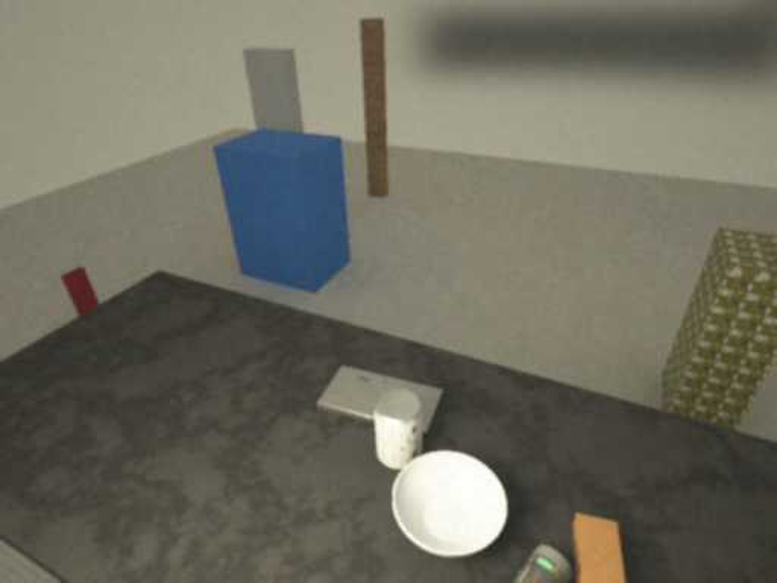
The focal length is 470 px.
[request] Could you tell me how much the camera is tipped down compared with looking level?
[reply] About 33 degrees.
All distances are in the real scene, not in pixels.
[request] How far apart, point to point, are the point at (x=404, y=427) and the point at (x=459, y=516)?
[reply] About 5.8 inches.
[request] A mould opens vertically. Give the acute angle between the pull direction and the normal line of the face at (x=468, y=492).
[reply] About 37 degrees.
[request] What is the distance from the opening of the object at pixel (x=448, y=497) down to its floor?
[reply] About 1.9 inches.
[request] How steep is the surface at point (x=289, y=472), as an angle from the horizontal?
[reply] About 0 degrees.
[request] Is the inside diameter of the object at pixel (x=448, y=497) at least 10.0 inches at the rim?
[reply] No.
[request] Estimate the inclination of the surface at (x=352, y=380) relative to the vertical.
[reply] About 88 degrees.
